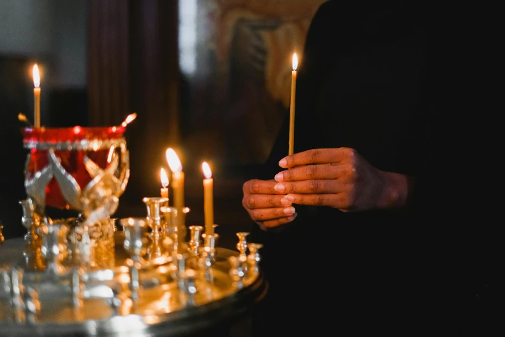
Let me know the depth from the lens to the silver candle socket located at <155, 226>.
86.3 cm.
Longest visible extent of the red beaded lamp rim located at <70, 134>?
10.2 cm.
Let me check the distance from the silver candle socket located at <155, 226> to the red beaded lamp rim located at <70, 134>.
13.9 cm.
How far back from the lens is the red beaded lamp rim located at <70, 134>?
80.0 cm.
